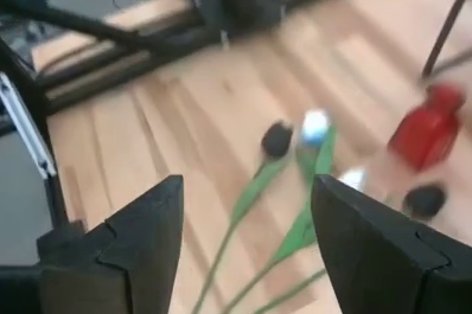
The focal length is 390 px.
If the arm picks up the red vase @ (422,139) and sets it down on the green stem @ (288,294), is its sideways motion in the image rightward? no
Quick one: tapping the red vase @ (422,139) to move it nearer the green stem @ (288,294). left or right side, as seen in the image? right
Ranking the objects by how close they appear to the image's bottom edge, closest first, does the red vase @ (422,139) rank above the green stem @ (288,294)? no
